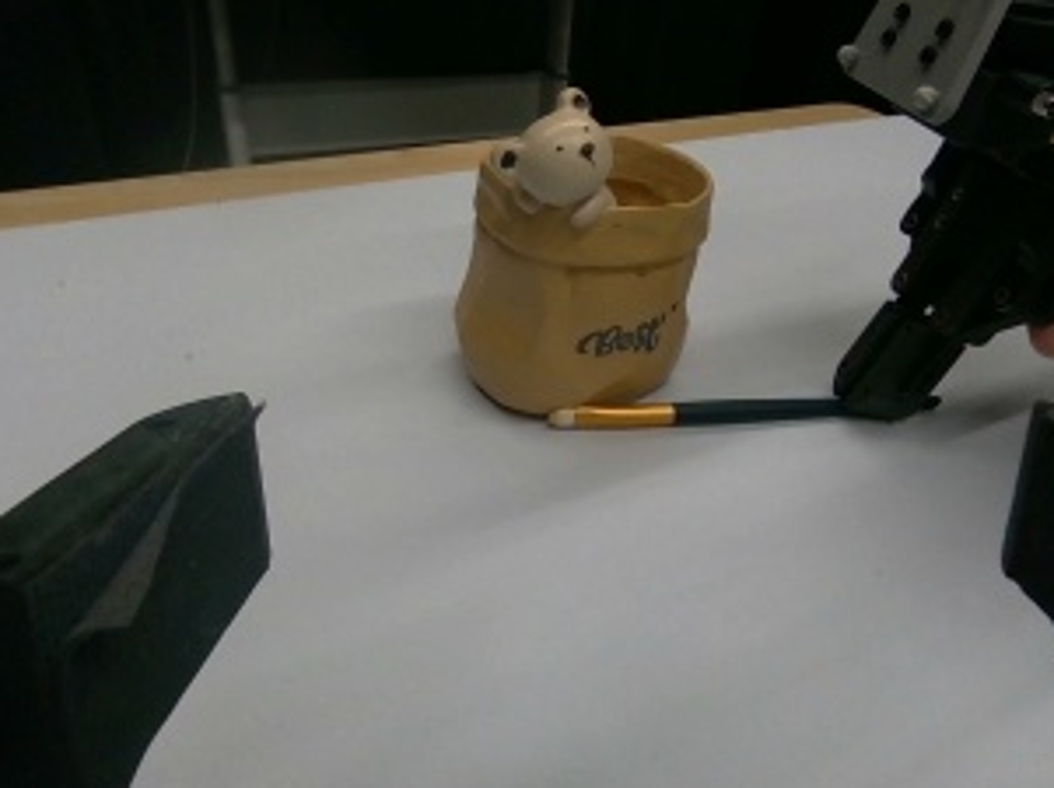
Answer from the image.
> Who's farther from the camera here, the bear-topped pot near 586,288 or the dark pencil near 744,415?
The dark pencil
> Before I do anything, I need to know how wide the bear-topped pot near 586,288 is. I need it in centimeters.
~7.1 centimeters
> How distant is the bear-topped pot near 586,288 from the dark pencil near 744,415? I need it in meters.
~0.080 meters
